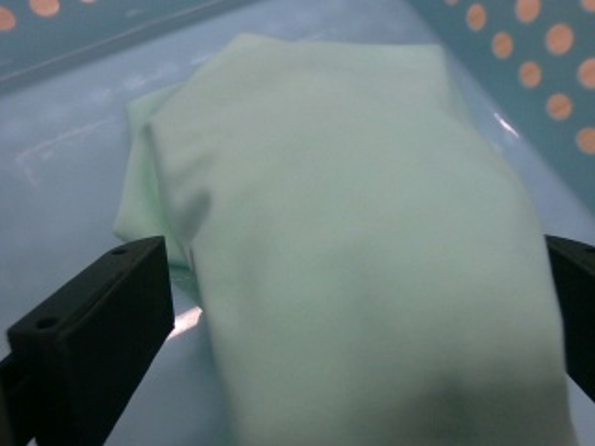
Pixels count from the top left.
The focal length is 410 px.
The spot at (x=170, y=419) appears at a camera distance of 0.115m.
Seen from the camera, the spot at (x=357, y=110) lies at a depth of 0.090m.
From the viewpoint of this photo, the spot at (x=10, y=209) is 0.138m away.
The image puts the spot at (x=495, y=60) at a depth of 0.145m.
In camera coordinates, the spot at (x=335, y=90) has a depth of 0.098m.
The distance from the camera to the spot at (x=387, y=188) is 0.074m.
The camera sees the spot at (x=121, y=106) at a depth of 0.153m.
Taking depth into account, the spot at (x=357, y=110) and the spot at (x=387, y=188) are 0.025m apart.
